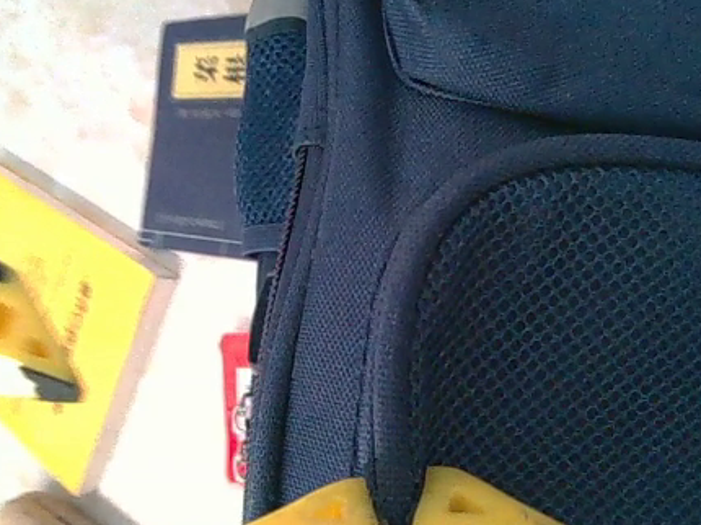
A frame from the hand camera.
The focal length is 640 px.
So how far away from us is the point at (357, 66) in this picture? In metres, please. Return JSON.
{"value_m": 0.123}
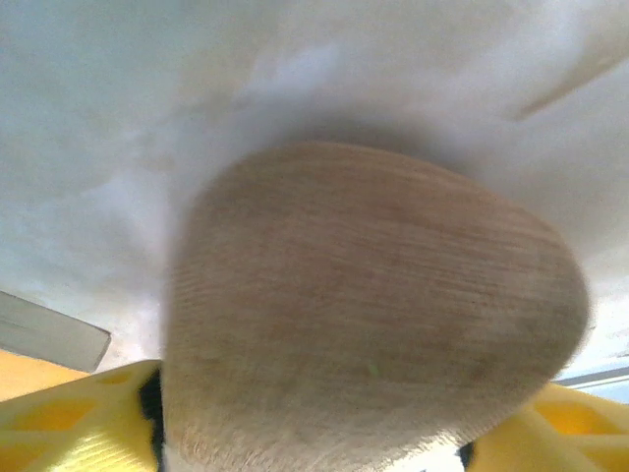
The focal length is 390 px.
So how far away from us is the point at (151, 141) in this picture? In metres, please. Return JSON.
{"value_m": 0.063}
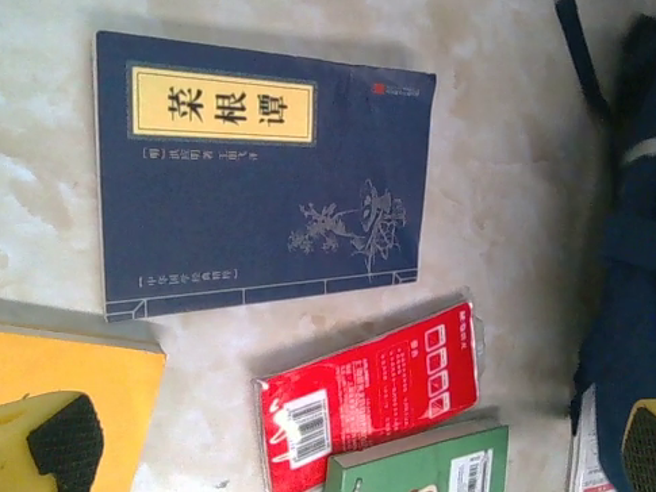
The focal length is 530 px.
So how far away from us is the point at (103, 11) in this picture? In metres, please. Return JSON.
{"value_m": 0.245}
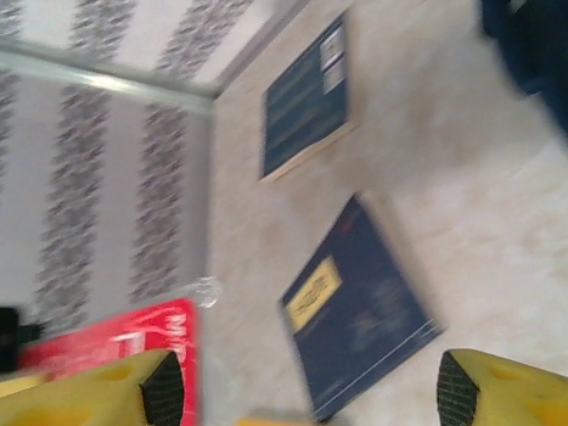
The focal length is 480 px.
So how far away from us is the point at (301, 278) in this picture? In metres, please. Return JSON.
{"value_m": 0.483}
